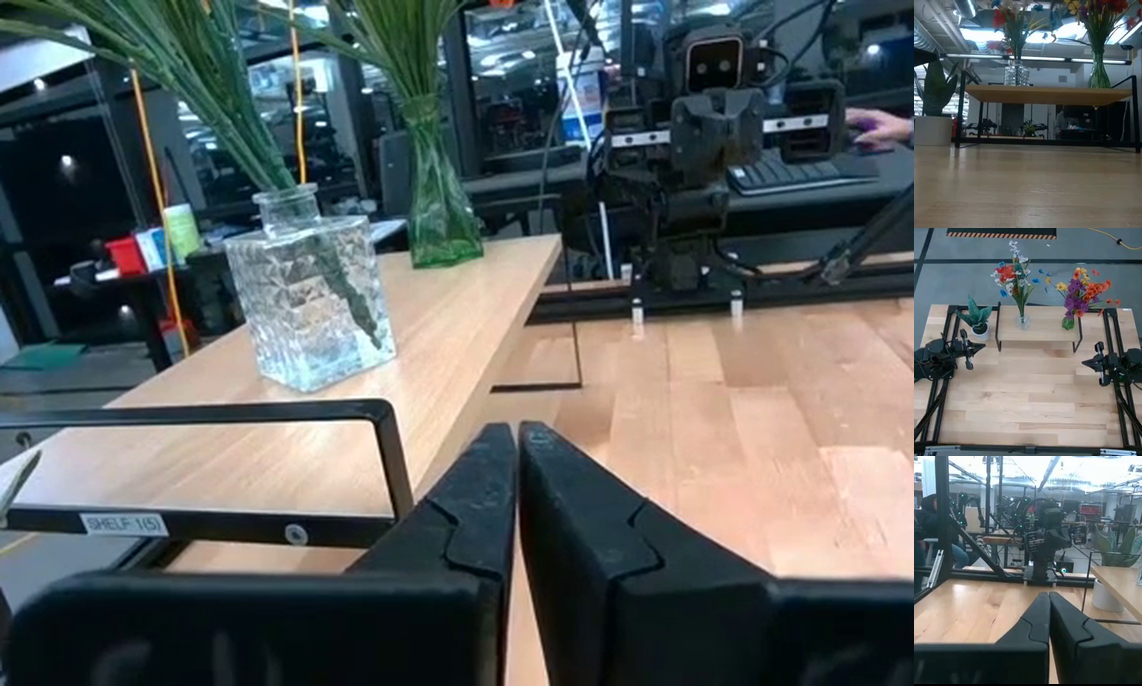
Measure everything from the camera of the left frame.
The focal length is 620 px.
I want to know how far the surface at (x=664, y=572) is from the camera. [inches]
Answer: 2.3 inches.
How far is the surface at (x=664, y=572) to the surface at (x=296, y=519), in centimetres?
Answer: 14.8 centimetres.
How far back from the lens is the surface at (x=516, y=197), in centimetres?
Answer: 109.7 centimetres.
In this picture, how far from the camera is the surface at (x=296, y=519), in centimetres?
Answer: 18.6 centimetres.
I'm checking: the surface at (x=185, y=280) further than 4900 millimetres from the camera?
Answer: Nope.
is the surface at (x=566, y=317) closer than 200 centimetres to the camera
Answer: Yep.
